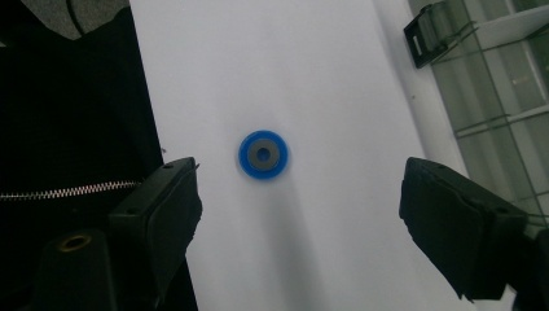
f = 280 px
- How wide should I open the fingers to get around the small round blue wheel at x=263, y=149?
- 1.1 in
